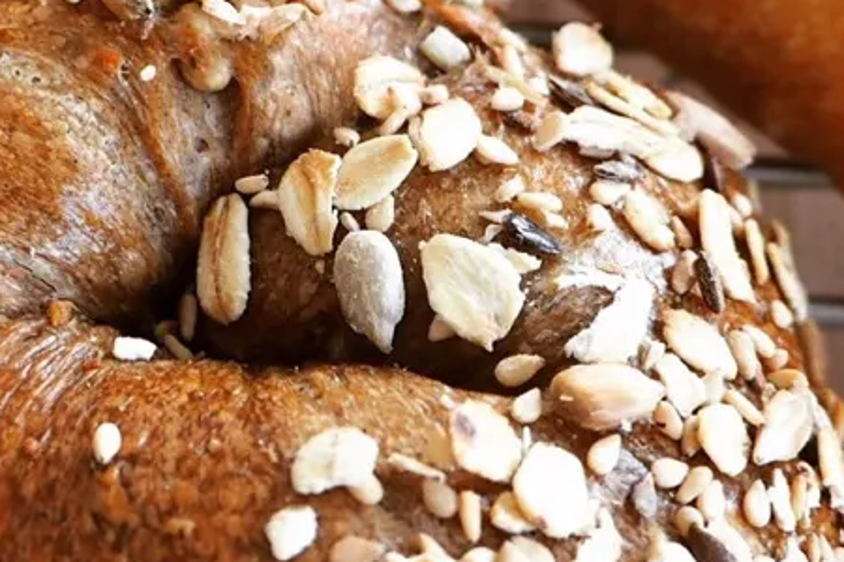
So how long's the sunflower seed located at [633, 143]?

Roughly 10 millimeters.

